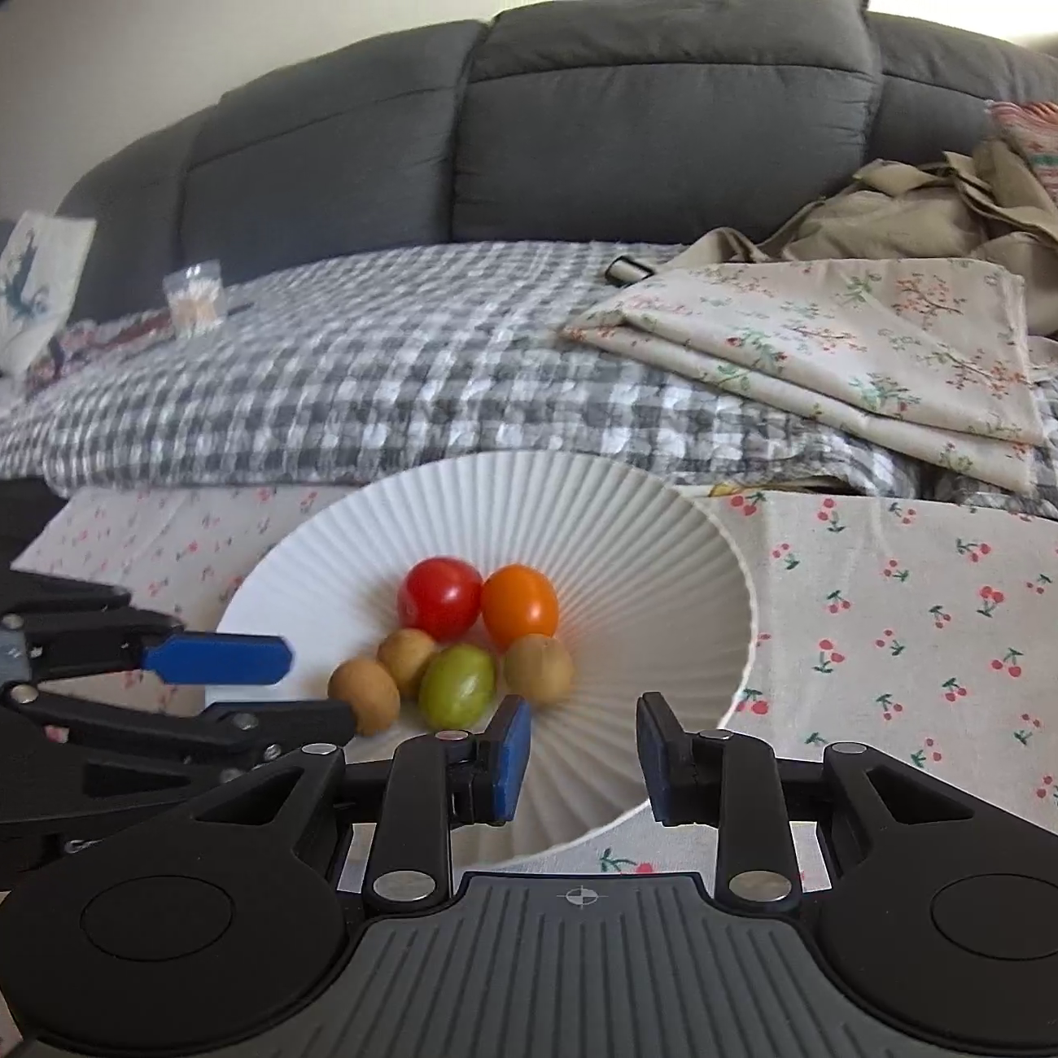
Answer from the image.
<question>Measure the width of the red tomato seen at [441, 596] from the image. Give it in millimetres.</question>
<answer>33 mm, roughly.</answer>
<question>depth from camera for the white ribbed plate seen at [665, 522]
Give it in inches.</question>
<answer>I'd estimate 10.1 in.</answer>
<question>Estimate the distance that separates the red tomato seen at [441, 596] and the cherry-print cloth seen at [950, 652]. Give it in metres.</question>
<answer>About 0.213 m, straight-line.</answer>
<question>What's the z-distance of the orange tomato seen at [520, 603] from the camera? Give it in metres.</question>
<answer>Estimated at 0.236 m.</answer>
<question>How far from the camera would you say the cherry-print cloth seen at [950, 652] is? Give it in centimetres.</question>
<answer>22.1 cm.</answer>
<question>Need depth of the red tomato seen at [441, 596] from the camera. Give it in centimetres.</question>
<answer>Estimated at 23.6 cm.</answer>
